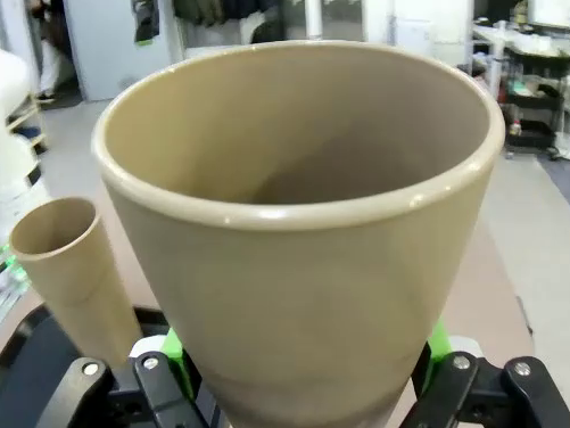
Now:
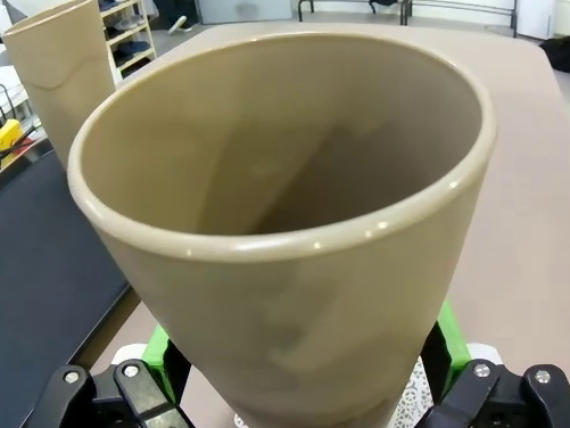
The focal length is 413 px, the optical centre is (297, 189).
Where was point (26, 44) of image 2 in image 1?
[54, 268]
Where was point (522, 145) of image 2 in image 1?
[462, 264]
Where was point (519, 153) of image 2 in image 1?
[461, 273]
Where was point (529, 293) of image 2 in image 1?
hidden
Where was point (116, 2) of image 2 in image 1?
hidden
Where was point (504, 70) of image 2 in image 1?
hidden
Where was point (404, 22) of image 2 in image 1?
hidden
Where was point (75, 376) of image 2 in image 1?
on the gripper
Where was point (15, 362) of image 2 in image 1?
out of view
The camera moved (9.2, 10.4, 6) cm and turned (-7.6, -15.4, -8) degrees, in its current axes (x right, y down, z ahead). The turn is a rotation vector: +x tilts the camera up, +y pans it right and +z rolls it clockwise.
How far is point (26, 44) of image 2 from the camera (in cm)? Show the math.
Match in image 1: (54, 268)
Lens distortion: too large to triangulate
Estimated depth ≈ 24.0 cm
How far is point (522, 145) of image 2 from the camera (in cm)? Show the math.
Match in image 1: (462, 264)
Lens distortion: too large to triangulate
Estimated depth ≈ 32.7 cm
